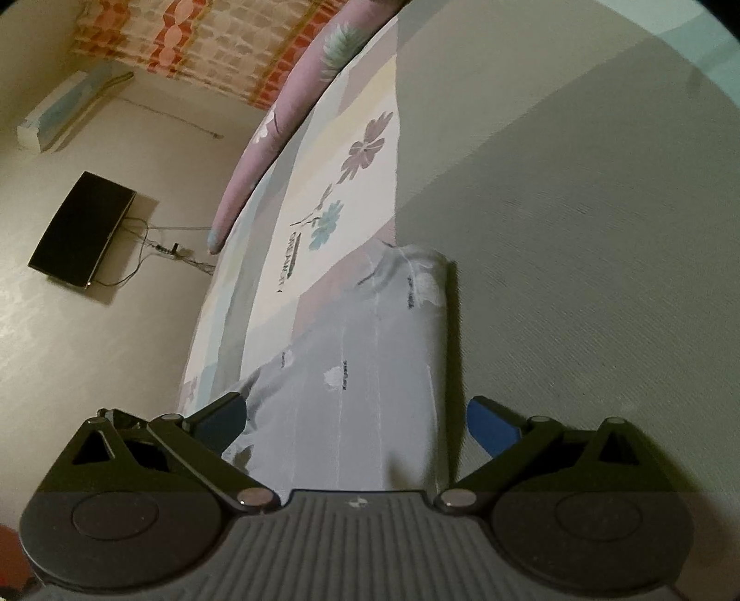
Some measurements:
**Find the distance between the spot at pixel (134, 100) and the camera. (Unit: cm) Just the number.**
197.9

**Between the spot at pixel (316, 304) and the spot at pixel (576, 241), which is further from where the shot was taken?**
spot at pixel (316, 304)

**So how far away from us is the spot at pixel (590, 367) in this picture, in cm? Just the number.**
10.7

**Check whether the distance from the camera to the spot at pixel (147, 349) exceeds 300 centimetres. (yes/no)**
No

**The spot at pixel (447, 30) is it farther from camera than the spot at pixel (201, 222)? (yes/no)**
No

